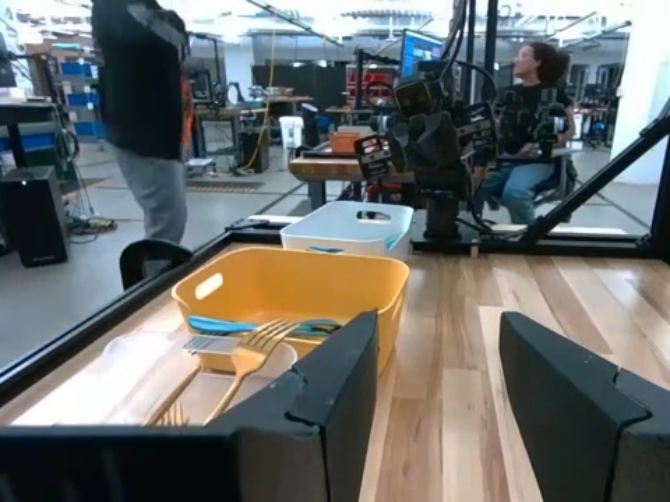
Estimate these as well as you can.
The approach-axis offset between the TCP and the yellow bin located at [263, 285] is 38.2 cm.
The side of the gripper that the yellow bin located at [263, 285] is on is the left.
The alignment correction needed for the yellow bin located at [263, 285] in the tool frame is 17.4 cm left and 15.6 cm down.
